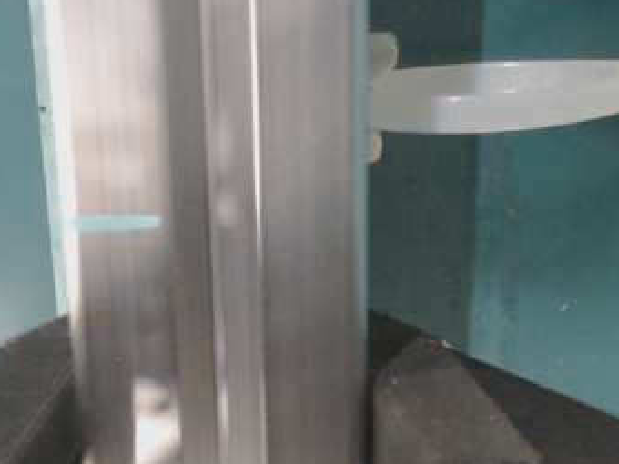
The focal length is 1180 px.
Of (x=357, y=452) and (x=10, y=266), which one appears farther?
(x=10, y=266)

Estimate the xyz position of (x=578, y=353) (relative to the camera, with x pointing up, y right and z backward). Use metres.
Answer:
(-0.018, 0.040, -0.180)

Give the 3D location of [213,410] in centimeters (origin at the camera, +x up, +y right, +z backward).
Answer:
(-1.7, -0.9, -11.2)

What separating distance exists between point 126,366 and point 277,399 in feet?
0.048

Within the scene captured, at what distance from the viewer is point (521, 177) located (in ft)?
0.556

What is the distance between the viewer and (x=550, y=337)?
0.179m

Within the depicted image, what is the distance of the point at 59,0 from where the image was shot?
0.342 ft

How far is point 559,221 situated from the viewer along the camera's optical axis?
172 millimetres

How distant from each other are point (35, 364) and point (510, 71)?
7.4 centimetres

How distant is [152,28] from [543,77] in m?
0.062

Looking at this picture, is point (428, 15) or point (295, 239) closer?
point (295, 239)

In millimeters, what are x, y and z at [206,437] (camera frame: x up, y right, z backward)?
(-20, -10, -112)

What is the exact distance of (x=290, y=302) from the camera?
110mm

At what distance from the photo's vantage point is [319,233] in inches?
4.28

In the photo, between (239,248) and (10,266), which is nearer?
(239,248)

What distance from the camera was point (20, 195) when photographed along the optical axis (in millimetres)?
166

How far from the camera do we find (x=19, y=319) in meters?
0.173

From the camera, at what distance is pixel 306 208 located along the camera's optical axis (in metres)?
0.108

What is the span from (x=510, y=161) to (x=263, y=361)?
70mm

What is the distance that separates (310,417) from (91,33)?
41 millimetres
